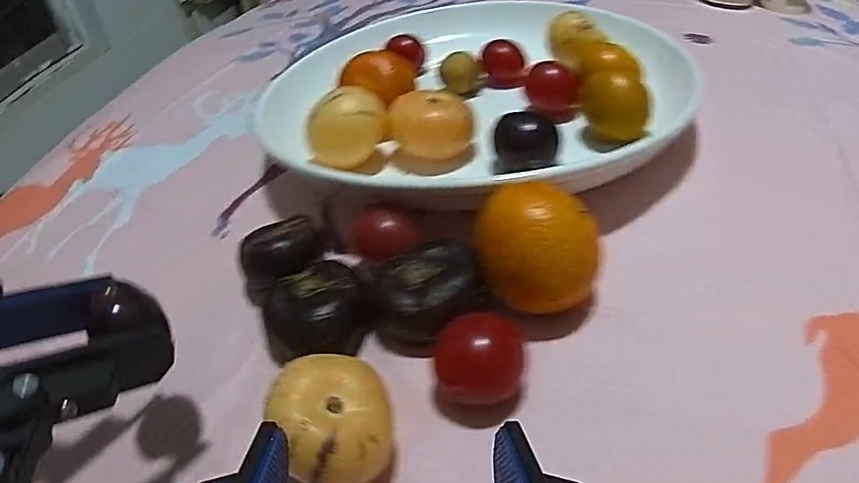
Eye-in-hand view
Operator: If the white plate located at (585,164) gets towed away from the middle of the image, which side goes first, right or left?
Robot: Right
Operator: Would turning the camera right swing it toward or away from the white plate located at (585,164)?
Robot: Toward
